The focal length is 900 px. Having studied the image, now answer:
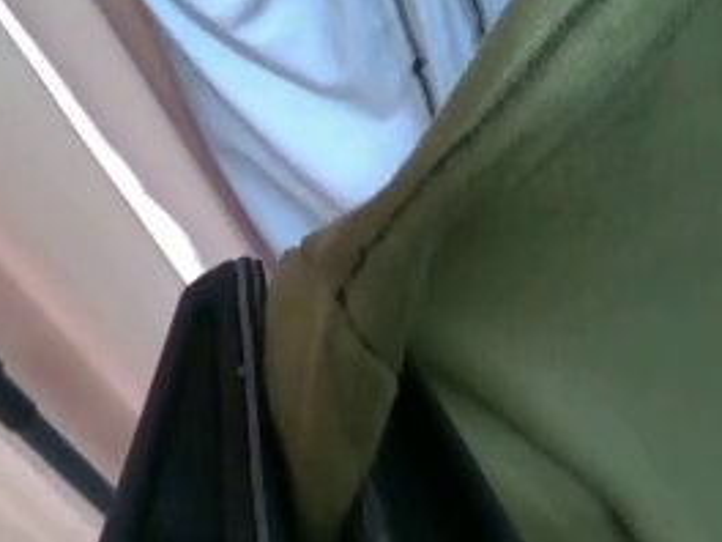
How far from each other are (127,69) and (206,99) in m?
0.06

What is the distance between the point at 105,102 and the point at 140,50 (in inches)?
1.74

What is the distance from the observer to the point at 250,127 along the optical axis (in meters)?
0.64

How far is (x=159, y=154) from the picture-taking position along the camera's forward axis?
0.65 meters

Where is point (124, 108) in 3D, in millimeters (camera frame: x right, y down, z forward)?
(-170, -116, 618)

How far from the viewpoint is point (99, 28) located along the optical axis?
0.58m

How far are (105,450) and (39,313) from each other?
170 millimetres

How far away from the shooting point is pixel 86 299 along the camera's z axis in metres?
0.72

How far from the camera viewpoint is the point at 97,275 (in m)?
0.71

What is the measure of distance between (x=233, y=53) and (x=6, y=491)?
1.535 ft

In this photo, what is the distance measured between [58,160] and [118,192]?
0.05m

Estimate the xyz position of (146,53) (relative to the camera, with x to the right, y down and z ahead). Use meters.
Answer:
(-0.150, -0.150, 0.604)

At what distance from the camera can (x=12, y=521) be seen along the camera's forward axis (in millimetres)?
816

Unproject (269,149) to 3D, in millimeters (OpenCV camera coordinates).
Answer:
(-71, -89, 654)

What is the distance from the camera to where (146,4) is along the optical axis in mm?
574

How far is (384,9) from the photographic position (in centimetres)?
55.6

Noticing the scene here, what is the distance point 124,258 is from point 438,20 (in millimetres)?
317

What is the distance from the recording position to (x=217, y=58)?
60.4 cm
